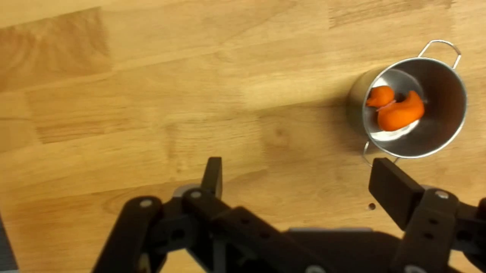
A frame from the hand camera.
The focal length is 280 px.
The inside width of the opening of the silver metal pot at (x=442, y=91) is 9.2 centimeters.
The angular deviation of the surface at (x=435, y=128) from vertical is 4 deg.
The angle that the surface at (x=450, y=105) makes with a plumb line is 3 deg.
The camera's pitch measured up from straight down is 12 deg.
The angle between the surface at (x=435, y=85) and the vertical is 1 deg.
